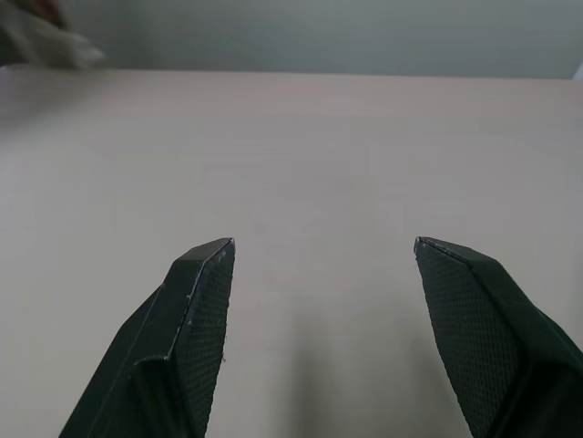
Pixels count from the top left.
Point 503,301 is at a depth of 65 mm.
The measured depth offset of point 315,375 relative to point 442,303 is 70 mm.
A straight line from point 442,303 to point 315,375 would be 89 mm long.
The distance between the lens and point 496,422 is 63 mm.
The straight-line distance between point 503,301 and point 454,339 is 19 mm.
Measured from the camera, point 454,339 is 80 mm away.
